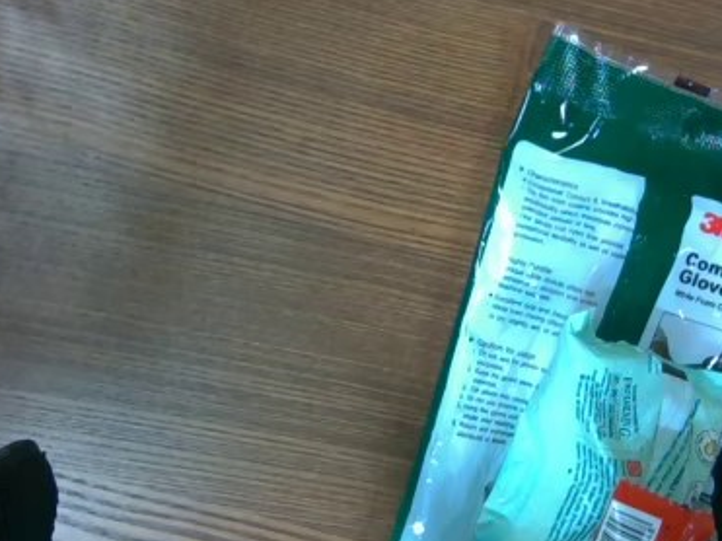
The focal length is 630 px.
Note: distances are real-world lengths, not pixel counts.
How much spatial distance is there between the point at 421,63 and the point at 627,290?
119 millimetres

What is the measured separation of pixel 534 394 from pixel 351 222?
9.5 cm

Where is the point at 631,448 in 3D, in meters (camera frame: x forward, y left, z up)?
(0.205, -0.089, -0.058)

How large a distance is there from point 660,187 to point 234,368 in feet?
0.587

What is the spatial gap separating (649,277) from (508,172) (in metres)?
0.067

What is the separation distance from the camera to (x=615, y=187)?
0.236m

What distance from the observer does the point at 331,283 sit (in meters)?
0.249

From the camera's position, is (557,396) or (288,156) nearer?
(557,396)

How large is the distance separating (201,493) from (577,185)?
0.189 metres

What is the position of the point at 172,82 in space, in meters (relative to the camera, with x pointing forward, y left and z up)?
(0.243, 0.072, 0.072)

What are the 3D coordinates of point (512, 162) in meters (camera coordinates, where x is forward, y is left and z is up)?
(0.239, -0.058, 0.041)

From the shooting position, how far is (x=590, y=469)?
20.5 centimetres

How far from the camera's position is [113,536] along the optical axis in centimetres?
25.4

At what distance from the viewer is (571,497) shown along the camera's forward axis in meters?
0.208

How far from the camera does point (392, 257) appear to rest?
24.9cm

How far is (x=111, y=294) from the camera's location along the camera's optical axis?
9.75 inches

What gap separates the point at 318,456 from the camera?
253 millimetres

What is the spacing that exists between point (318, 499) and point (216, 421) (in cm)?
5.1

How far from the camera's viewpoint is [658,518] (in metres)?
0.190

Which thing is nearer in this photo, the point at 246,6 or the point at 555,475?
the point at 555,475

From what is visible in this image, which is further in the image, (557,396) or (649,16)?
(649,16)
